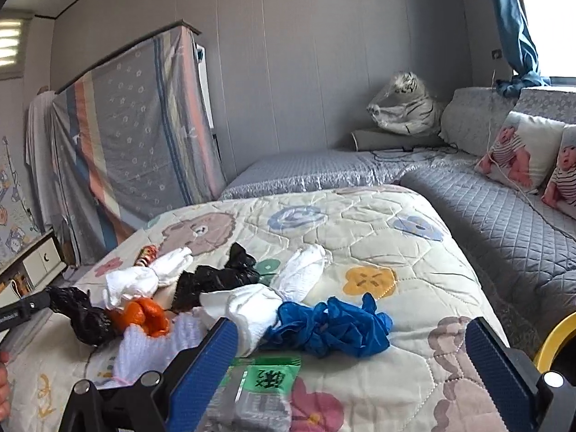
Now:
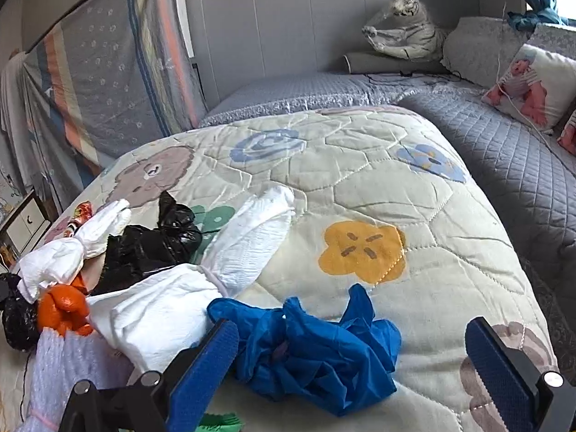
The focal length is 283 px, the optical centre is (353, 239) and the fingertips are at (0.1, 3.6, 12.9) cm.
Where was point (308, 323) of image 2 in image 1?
[342, 305]
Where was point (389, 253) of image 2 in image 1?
[386, 283]
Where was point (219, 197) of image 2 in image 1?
[266, 253]
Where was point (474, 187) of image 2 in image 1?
[450, 244]
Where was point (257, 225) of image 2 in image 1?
[305, 265]
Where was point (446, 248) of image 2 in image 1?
[422, 279]
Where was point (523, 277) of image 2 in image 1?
[481, 297]
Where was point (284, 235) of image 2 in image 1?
[320, 274]
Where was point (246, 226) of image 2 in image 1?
[299, 266]
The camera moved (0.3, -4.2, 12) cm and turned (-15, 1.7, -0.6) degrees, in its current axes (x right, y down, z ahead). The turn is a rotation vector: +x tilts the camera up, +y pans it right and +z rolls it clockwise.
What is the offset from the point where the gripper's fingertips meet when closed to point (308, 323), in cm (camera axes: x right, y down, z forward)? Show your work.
Same point in image 1: (342, 305)
Lens distortion: small
Corrected for the turn = (342, 305) rotated by (15, -1.7, 0.6) degrees = (334, 230)
Parallax in y = 230 - 323 = -93 px
Pixels from centre = 230 - 239 = -9 px
Depth = (focal length * move down - pixels from centre * move ahead) / parallax = (283 * (-4.2) - (-9) * 12) / (-93) = (-1188.6 - (-108)) / (-93) = -1080.6 / (-93) = 11.6 cm
Right of the camera ≈ -1.9 cm
Down from the camera ≈ 3.6 cm
Offset = (right, down, depth) - fingertips = (-1.9, 3.6, 11.6) - (0.1, 3.6, 12.9) = (-2.0, 0.0, -1.3) cm
Between the fingers? maybe
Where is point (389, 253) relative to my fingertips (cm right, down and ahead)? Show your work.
Same point in image 1: (386, 283)
Lens distortion: small
Corrected for the turn = (386, 283) rotated by (15, -1.7, 0.6) degrees = (377, 209)
Parallax in y = 209 - 253 = -44 px
Pixels from centre = 209 - 239 = -30 px
Depth = (focal length * move down - pixels from centre * move ahead) / parallax = (283 * (-4.2) - (-30) * 12) / (-44) = (-1188.6 - (-360)) / (-44) = -828.6 / (-44) = 18.8 cm
Right of the camera = (x - centre x) * depth / focal length = (389 - 353) * 18.8 / 283 = 2.4 cm
Down from the camera = (y - centre y) * depth / focal length = (253 - 239) * 18.8 / 283 = 0.9 cm
Offset = (right, down, depth) - fingertips = (2.4, 0.9, 18.8) - (0.1, 3.6, 12.9) = (2.3, -2.7, 5.9) cm
Between the fingers? no
